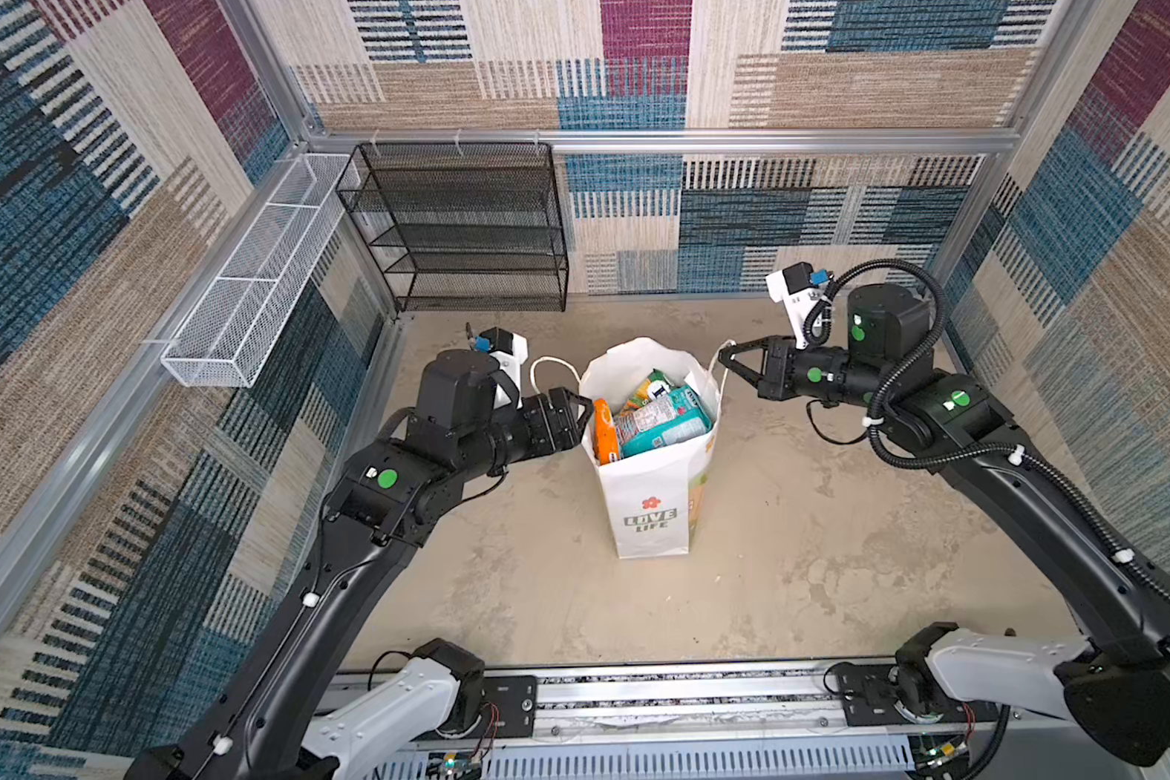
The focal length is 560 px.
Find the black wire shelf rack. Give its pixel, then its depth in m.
(450, 226), 1.124 m
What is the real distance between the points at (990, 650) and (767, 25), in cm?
86.1
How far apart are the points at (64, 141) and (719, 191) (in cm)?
90.7
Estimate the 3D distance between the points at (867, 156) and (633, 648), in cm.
92.8
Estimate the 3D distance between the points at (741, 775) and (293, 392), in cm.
86.2
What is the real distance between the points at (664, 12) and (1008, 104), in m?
0.612
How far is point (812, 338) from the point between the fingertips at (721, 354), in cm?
12.0
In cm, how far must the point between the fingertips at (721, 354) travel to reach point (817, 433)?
14.5
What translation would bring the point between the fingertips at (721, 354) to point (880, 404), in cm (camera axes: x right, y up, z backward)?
12.2, -4.5, 16.7
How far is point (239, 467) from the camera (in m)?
0.791
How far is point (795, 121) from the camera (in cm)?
98.4
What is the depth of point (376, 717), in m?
0.527
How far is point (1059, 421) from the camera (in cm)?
91.0
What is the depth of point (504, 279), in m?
1.230
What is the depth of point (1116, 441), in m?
0.798
